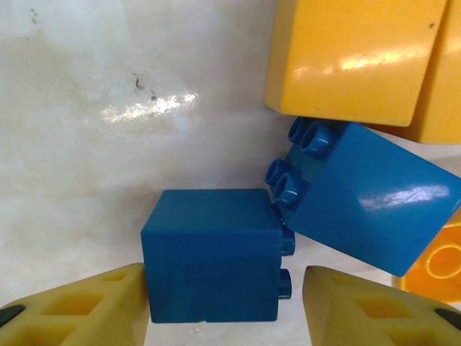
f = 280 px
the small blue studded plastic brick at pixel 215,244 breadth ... 4.2 cm
